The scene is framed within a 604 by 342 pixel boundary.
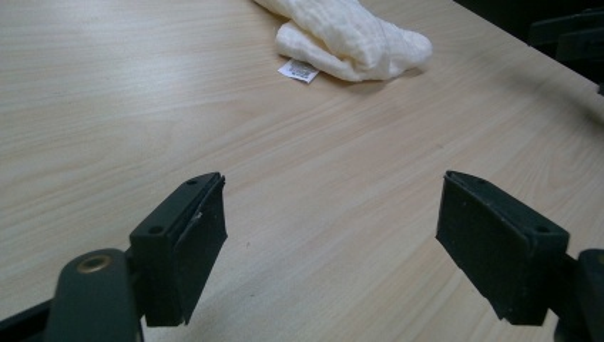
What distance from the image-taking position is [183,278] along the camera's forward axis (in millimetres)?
68

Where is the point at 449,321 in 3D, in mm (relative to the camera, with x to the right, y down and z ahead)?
(75, 76, 156)

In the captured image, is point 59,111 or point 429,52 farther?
point 429,52

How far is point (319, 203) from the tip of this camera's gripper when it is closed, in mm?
70

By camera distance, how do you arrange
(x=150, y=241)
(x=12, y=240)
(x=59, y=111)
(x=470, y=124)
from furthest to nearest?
1. (x=470, y=124)
2. (x=59, y=111)
3. (x=12, y=240)
4. (x=150, y=241)

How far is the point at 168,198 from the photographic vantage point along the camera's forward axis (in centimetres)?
7.8

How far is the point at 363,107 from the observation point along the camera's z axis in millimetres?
257

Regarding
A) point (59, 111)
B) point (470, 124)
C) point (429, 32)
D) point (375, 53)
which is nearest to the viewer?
point (59, 111)

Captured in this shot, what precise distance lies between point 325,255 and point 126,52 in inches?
8.01

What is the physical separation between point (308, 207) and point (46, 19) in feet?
0.783

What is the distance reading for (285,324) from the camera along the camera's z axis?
0.136 metres

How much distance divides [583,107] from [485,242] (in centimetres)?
44.3

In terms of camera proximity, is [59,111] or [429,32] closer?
[59,111]

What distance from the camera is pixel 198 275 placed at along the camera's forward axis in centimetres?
7.6

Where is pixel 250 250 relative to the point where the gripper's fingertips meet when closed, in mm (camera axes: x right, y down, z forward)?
(-36, 32, 40)

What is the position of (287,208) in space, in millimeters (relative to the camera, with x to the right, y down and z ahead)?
(-9, 21, 175)

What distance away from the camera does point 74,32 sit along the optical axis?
0.739 ft

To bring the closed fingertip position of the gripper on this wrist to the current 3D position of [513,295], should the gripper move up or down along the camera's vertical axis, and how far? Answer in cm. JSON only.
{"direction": "down", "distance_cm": 2.0}

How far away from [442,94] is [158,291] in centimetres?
31.2

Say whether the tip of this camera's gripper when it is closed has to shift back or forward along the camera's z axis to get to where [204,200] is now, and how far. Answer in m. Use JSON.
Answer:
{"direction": "back", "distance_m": 0.033}

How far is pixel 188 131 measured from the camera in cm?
19.2

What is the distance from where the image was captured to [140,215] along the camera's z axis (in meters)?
0.150

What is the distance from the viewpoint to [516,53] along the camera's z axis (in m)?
0.450

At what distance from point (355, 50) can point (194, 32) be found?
5.48 inches

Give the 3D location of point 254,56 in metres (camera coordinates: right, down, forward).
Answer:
(-0.041, -0.099, 0.265)

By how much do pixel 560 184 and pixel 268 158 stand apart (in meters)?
0.249

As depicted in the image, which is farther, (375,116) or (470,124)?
(470,124)
